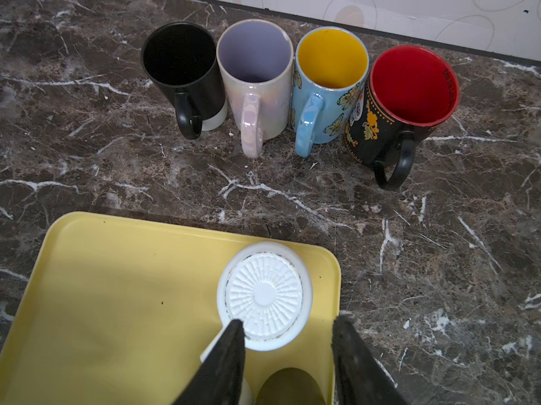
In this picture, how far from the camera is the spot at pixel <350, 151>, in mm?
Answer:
Roughly 338 millimetres from the viewpoint.
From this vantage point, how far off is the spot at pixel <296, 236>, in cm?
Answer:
31.7 centimetres or so.
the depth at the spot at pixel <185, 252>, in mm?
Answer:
The camera is 313 millimetres from the spot at pixel <185, 252>.
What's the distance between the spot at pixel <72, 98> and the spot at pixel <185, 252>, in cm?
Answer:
Approximately 30.3 centimetres.
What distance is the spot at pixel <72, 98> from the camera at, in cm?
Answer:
That's 38.3 centimetres.
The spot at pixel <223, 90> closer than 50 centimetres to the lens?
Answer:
yes
